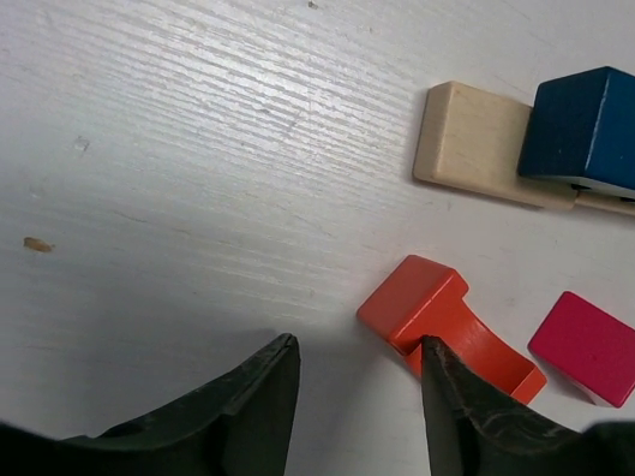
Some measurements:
**Question:** Scanning the image right to left, which of the blue block at <609, 131> or the red-orange block at <417, 303> would the arm reach last?
A) the blue block B) the red-orange block
**Answer:** B

**Question:** If this photo were rotated 180 degrees, would the red block at <598, 351> end up right of centre?
A) yes B) no
**Answer:** B

**Question:** If this photo were rotated 90 degrees clockwise, would the blue block at <609, 131> end up below or above the pale tan block at <473, 129>?
A) below B) above
**Answer:** A

**Question:** If the items were numbered upward starting from the bottom of the picture, which of the pale tan block at <473, 129> or the red block at <598, 351> gets the larger number?
A) the pale tan block B) the red block
**Answer:** A

**Question:** Suppose you tipped the photo onto its side so its top edge faced right. Which of the red block at <598, 351> or the blue block at <609, 131> would sit nearer the right edge?
A) the blue block B) the red block
**Answer:** A

**Question:** In this frame rotated by 180 degrees, is the pale tan block at <473, 129> to the right or left of the red block at <598, 351>?
A) right B) left
**Answer:** A

